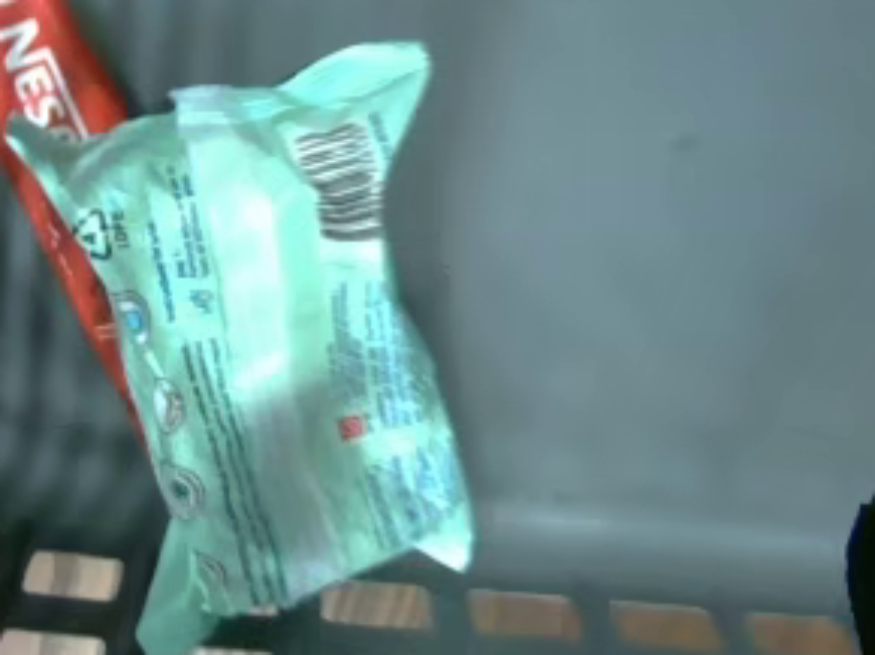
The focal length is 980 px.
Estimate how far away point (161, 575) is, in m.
0.205
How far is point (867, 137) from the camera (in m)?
0.231
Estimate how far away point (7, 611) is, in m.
0.202
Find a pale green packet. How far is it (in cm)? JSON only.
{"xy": [218, 203], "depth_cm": 18.2}
